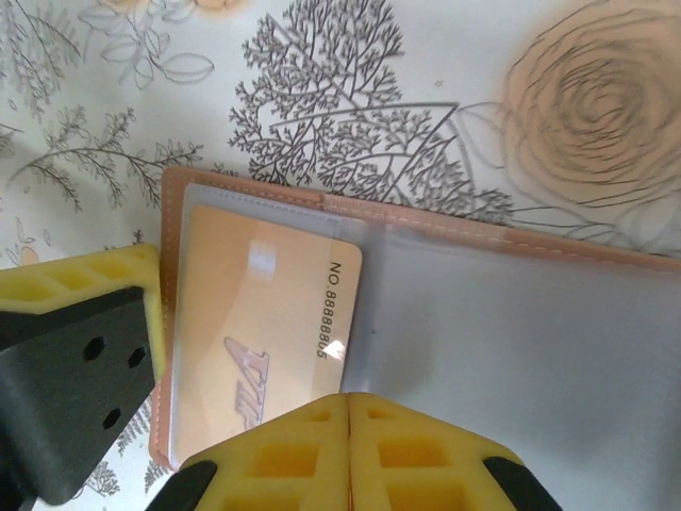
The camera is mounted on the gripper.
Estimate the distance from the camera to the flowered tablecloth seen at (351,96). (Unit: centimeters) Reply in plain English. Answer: It's about 10.2 cm away.
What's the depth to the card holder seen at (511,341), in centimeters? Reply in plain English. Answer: Looks like 9.0 cm.
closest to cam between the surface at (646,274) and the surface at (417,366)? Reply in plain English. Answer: The surface at (646,274), it seems.
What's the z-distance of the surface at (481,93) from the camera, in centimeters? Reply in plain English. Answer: It's roughly 8.9 cm from the lens.
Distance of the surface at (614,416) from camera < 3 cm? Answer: no
